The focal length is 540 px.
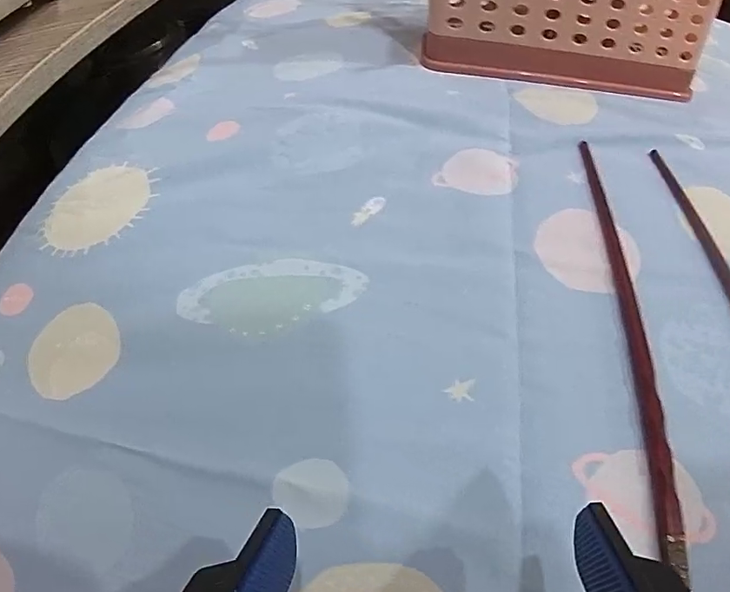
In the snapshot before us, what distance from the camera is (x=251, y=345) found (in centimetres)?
19.1

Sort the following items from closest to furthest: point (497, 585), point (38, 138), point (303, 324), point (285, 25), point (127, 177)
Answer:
1. point (497, 585)
2. point (303, 324)
3. point (127, 177)
4. point (285, 25)
5. point (38, 138)

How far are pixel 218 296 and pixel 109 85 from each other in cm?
49.3

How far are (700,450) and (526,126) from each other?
18.8 centimetres

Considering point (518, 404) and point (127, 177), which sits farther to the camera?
point (127, 177)

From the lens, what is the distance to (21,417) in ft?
0.587

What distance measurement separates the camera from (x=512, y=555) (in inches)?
5.42

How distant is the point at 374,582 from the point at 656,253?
176 mm

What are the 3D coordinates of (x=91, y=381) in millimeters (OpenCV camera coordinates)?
(-107, 29, 187)

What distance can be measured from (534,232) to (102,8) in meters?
0.324

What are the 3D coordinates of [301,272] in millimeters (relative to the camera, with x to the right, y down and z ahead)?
(-25, -9, 212)

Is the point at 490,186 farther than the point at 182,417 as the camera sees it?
Yes

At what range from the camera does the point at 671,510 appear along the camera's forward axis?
0.449 ft

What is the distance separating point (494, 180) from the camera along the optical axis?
240mm

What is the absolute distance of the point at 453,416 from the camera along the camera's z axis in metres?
0.168

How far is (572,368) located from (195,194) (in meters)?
0.187

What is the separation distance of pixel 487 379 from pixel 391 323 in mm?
40

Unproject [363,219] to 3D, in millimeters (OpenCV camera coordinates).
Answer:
(-1, -33, 228)

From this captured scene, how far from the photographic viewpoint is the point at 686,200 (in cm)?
23.0

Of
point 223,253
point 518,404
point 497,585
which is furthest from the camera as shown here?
point 223,253

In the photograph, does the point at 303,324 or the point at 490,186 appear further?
the point at 490,186

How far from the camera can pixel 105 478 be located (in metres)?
0.162

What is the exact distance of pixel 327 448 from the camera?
0.164 meters
